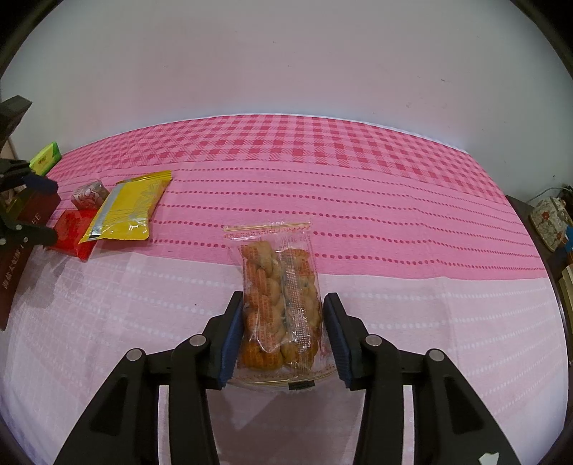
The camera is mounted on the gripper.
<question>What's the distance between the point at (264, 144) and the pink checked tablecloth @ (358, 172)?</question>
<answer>11.7 centimetres.</answer>
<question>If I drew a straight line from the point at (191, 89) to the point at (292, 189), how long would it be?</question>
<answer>29.5 centimetres.</answer>
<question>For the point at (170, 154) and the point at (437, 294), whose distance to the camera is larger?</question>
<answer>The point at (170, 154).</answer>
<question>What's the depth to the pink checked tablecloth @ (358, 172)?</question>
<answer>21.5 centimetres.</answer>
